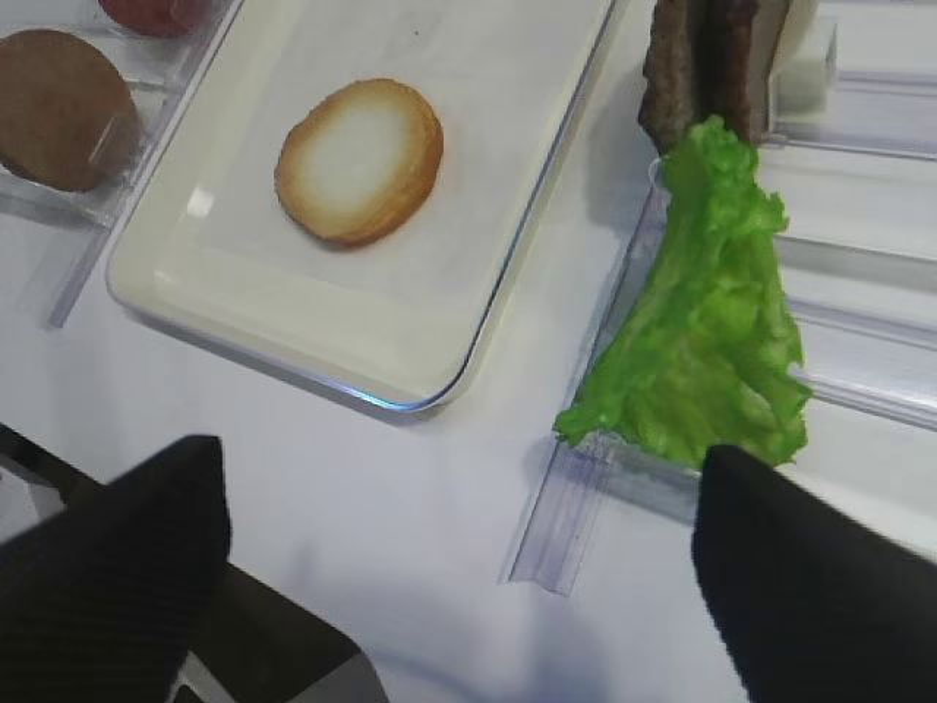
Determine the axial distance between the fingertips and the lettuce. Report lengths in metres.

0.109

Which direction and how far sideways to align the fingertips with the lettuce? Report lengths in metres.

right 0.073

